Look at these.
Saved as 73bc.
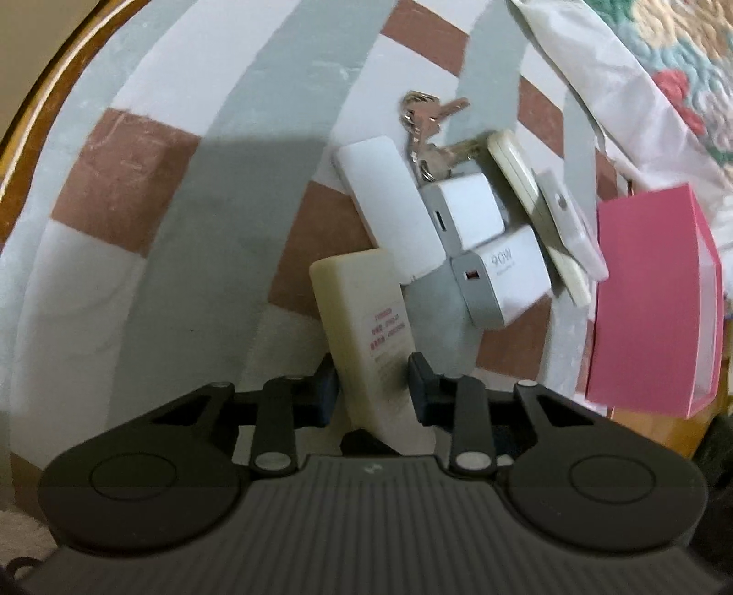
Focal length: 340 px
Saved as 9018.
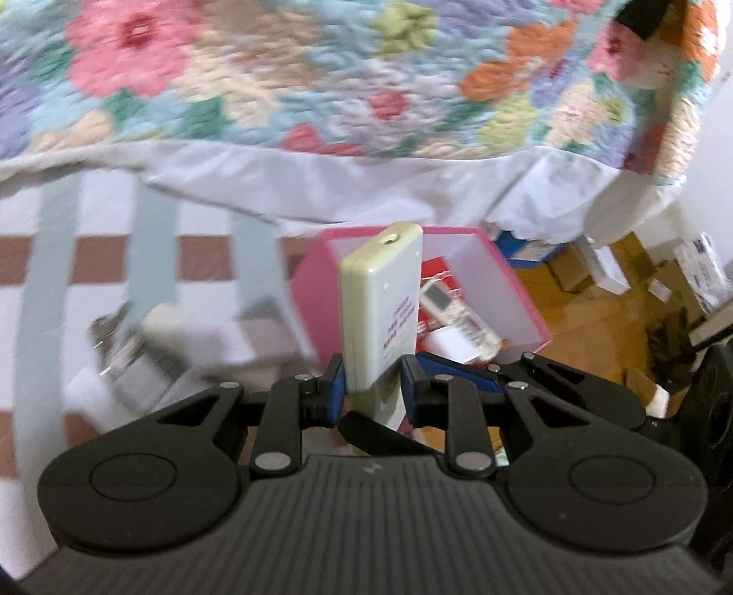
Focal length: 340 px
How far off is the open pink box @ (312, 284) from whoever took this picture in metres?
I'd estimate 0.356 meters.

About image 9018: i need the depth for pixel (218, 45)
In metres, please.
0.271 meters, roughly.

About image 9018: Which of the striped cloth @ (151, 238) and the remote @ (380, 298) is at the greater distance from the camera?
That would be the striped cloth.

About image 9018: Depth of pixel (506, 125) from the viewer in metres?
0.452 meters, roughly.

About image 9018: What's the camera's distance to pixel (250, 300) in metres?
Somewhere near 0.376 meters.

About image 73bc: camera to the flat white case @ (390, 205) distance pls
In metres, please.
0.188 meters or so.

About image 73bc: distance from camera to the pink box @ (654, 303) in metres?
Depth: 0.220 meters.

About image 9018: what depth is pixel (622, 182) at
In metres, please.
The camera is 0.554 meters from pixel (622, 182).

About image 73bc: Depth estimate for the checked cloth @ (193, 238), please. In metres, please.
It's 0.150 meters away.

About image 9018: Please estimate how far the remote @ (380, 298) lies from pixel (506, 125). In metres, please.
Looks like 0.465 meters.

